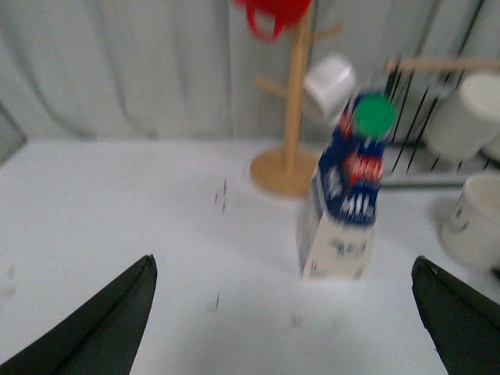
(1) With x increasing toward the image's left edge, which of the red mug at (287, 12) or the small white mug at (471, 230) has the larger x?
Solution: the red mug
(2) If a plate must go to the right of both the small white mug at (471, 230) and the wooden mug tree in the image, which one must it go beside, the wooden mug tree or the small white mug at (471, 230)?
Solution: the small white mug
